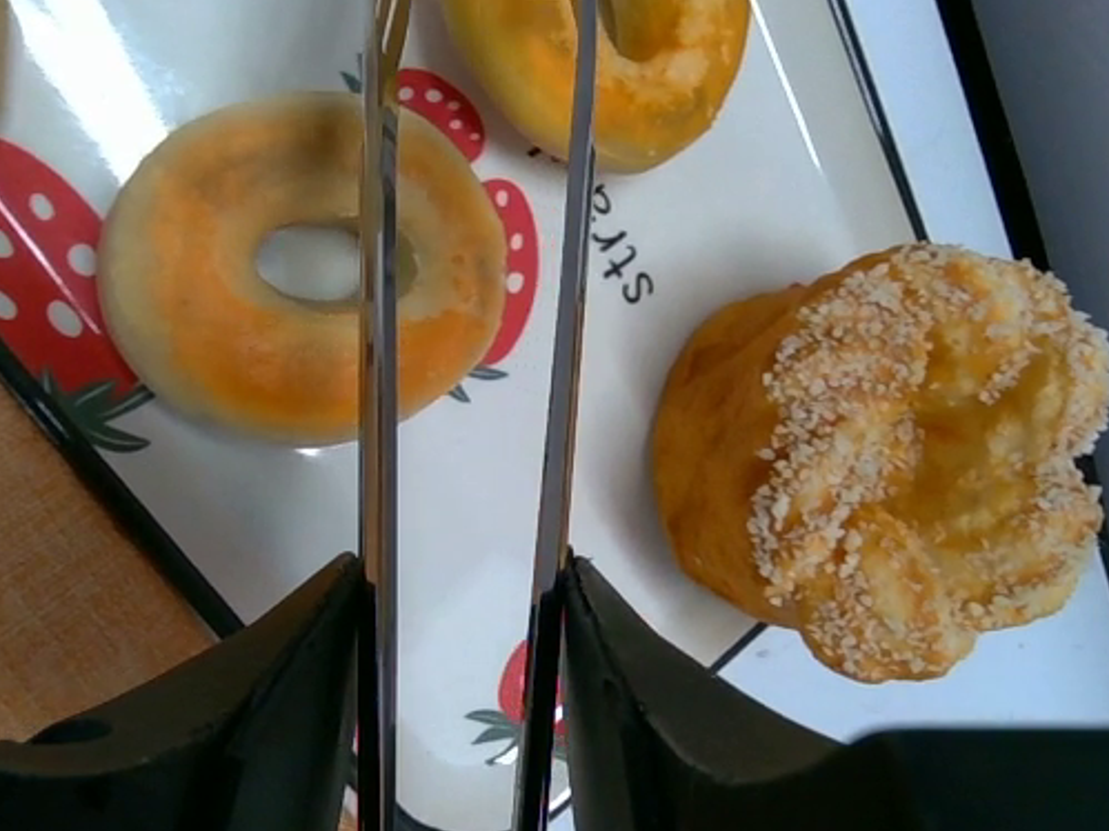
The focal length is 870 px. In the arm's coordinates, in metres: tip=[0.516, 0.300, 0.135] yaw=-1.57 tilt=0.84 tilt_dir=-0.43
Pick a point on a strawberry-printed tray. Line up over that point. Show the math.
Strawberry-printed tray: at (145, 27)
Spot straight below the gripper: (314, 480)
Offset right in the image ~ -0.041 m
Offset up in the image ~ 0.114 m
Image right, in the arm's axes = (cos(yaw), sin(yaw)) = (cos(-1.57), sin(-1.57)) = (0.001, -1.000)
Image up, in the arm's axes = (-sin(yaw), cos(yaw)) = (1.000, 0.001)
Move = offset right * image right + offset up * image up = -0.041 * (0.001, -1.000) + 0.114 * (1.000, 0.001) = (0.114, 0.041) m
New position = tip + move = (0.516, 0.300) + (0.114, 0.041) = (0.630, 0.341) m
Length of the move = sqrt(0.114**2 + 0.041**2) = 0.121 m
Lined up before moving (within 0.02 m)? 0.121 >= 0.02, so no
